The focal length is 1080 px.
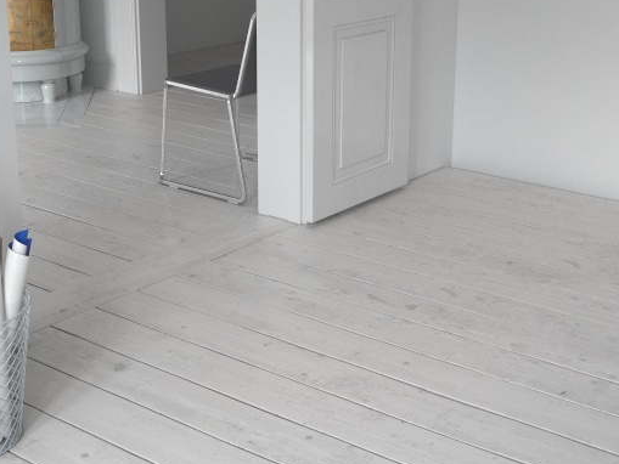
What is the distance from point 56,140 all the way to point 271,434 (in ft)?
10.1

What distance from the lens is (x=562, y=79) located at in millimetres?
4587

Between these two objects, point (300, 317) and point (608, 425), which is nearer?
point (608, 425)

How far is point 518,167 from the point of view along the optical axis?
15.9ft

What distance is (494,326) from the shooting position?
333 cm

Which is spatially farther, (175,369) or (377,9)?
(377,9)

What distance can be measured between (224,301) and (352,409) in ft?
2.65

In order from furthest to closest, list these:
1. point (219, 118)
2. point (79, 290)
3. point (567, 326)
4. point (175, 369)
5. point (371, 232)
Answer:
point (219, 118)
point (371, 232)
point (79, 290)
point (567, 326)
point (175, 369)

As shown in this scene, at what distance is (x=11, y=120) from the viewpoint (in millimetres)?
2982

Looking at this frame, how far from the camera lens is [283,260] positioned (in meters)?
3.86

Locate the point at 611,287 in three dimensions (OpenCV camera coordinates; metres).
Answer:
(1.02, 0.19, 3.62)

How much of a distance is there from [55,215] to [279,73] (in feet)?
3.49

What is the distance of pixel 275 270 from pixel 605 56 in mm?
1741

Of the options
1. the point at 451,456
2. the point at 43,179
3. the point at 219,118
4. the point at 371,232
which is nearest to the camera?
the point at 451,456

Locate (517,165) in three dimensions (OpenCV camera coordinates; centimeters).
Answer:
(94, -30, 484)

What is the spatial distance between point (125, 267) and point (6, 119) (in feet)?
3.12

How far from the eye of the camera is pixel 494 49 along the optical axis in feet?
15.6

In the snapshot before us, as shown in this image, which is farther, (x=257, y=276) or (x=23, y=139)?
(x=23, y=139)

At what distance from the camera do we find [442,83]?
4842mm

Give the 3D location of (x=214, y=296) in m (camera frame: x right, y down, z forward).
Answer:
(-0.31, 0.21, 3.56)

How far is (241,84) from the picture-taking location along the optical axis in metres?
4.36

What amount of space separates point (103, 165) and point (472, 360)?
2.45 meters

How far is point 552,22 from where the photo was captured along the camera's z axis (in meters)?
4.54
